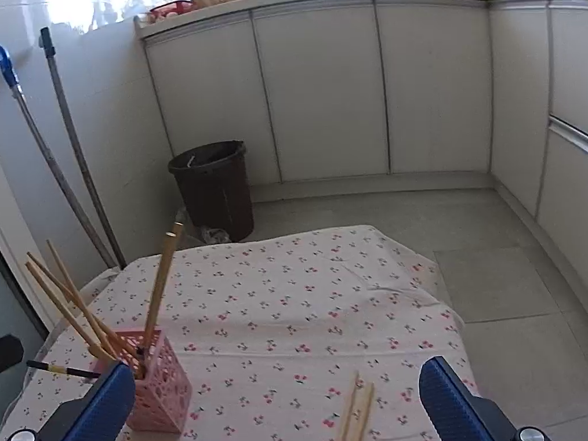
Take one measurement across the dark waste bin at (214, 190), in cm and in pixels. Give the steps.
Physical size ≈ 22.1 cm
Edges: (181, 197), (249, 189)
Size in pixels = sqrt((249 - 181)^2 + (197 - 189)^2) = 68 px
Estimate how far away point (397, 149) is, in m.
1.169
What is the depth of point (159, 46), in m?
1.037
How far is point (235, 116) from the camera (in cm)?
117.1
